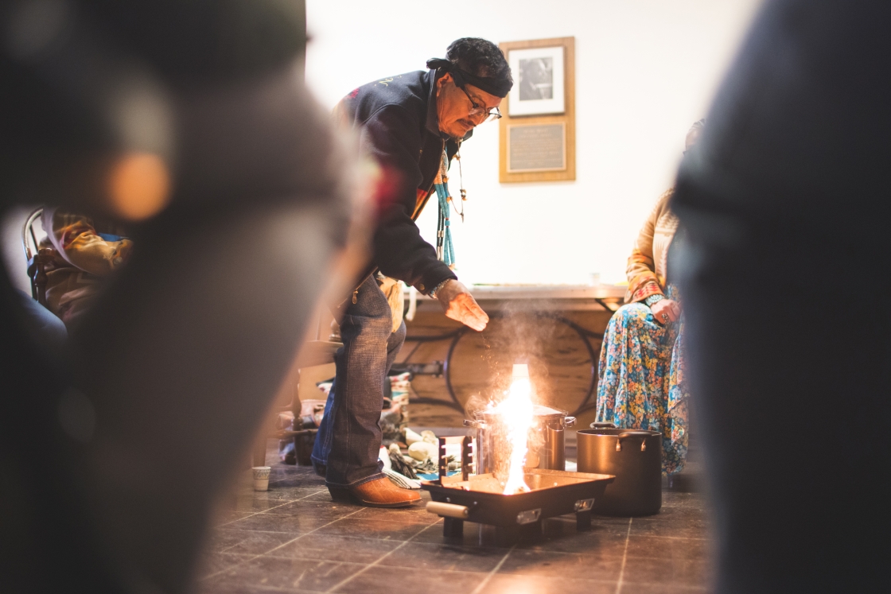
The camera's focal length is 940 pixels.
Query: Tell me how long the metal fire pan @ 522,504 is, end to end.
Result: It's about 0.43 m long.
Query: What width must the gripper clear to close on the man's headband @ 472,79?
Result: I'd put it at 0.05 m.
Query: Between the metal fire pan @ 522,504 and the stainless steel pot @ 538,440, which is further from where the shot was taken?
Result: It's the stainless steel pot.
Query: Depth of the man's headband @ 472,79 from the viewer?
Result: Maybe 2.75 m.
